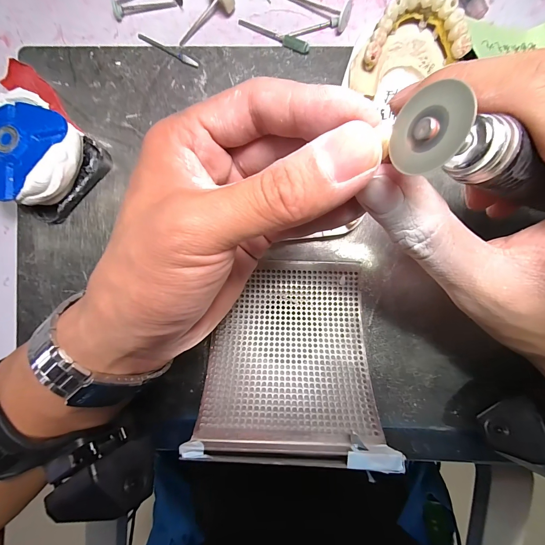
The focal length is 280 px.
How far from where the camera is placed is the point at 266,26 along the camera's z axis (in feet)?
0.641

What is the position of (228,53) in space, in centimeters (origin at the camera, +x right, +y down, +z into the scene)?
(-3.1, -15.5, 19.6)

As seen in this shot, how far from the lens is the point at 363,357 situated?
173 millimetres

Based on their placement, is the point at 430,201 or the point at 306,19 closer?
the point at 430,201

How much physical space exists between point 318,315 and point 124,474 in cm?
13.7

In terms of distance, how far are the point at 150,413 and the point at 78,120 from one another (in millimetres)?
214

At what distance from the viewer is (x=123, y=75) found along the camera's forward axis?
0.199 meters

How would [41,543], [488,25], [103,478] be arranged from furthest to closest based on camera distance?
1. [41,543]
2. [488,25]
3. [103,478]

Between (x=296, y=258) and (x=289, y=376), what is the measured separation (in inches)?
3.09

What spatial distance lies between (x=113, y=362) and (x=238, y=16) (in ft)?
0.776

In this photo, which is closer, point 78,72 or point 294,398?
point 294,398

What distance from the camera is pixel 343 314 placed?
0.605 ft

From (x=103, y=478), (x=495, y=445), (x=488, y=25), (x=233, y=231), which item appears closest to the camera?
(x=233, y=231)

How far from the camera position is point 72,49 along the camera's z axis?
199 mm

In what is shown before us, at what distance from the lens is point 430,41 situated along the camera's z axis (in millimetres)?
173

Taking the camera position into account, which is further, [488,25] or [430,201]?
[488,25]

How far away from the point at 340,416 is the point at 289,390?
31 millimetres

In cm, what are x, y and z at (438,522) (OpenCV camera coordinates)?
(21.2, 31.9, 35.2)

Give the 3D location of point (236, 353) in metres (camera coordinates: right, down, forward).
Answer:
(-0.023, 0.051, 0.175)

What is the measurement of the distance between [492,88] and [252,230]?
0.264 ft

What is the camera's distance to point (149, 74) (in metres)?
0.198

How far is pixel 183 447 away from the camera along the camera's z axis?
12.5 centimetres

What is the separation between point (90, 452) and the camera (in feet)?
0.478
